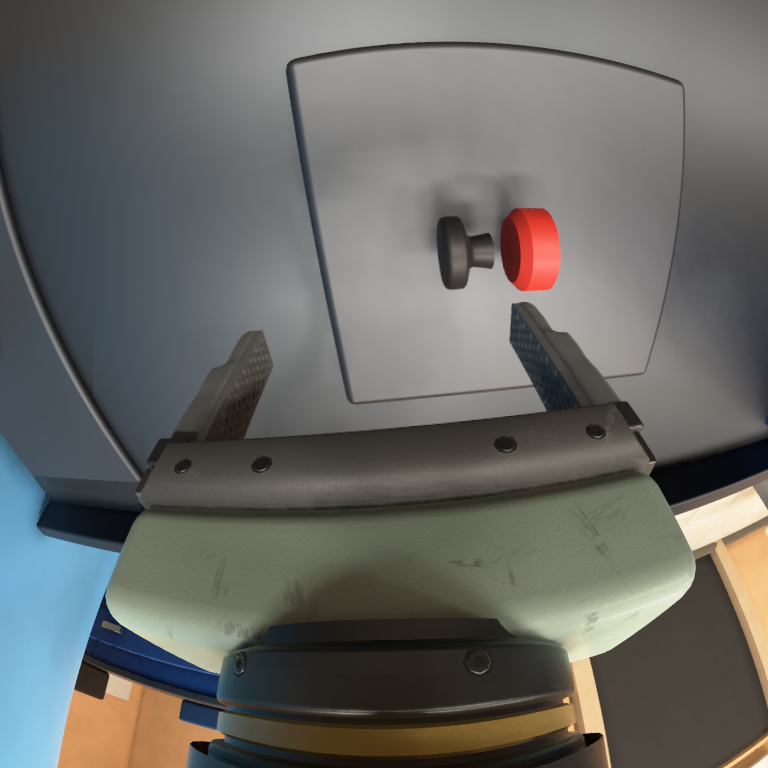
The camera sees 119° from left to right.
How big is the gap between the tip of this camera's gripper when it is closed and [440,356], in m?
0.159

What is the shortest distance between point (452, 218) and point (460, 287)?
4.4cm

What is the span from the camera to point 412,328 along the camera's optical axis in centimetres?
29.8

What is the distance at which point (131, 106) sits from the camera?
7.43 inches

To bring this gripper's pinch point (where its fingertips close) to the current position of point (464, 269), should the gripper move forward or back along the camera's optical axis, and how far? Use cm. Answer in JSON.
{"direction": "forward", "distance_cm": 4.5}

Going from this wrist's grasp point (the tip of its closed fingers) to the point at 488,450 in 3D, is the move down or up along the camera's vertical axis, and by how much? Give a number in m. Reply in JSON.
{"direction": "down", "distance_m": 0.035}

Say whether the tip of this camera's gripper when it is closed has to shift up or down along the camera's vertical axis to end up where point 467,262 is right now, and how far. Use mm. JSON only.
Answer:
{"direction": "up", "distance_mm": 49}

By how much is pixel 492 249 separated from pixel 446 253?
0.032 meters

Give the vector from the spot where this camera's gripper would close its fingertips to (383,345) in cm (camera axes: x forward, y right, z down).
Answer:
(14.5, -0.2, -1.0)

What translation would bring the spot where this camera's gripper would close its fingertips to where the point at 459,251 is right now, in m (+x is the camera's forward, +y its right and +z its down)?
(0.039, 0.042, -0.054)

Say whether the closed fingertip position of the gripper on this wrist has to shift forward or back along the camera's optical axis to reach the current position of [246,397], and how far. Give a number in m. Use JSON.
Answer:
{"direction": "back", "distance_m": 0.025}

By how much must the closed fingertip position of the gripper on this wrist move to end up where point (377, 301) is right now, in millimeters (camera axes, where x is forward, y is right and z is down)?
(122, -7, -42)

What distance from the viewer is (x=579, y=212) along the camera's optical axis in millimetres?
237

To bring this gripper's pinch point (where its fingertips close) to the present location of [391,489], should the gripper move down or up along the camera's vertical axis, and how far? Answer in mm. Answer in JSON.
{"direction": "down", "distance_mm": 41}

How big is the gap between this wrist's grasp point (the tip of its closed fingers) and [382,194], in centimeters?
13.2

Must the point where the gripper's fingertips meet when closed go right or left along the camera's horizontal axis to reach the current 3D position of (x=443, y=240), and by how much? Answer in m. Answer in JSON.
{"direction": "right", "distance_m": 0.034}

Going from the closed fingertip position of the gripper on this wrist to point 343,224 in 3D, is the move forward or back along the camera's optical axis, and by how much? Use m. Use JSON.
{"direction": "forward", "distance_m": 0.085}

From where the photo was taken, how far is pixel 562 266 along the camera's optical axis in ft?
0.865

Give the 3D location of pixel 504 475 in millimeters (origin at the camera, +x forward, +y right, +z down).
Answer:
(64, 22, 17)
